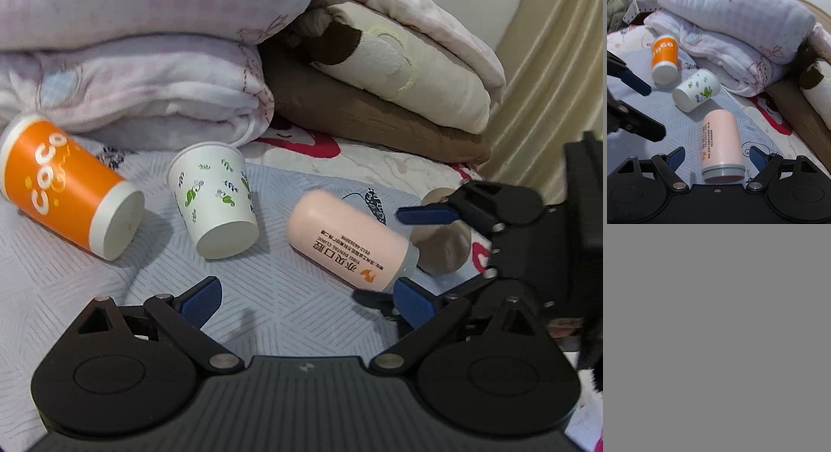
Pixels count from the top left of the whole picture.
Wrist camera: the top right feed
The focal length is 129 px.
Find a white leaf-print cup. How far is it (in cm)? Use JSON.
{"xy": [697, 89], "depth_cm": 22.6}
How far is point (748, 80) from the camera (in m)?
0.324
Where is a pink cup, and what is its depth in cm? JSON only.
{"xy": [721, 144], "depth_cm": 16.7}
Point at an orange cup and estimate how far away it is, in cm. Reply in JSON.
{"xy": [664, 57], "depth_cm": 24.2}
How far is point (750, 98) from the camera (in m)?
0.396
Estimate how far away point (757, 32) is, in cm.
25.0
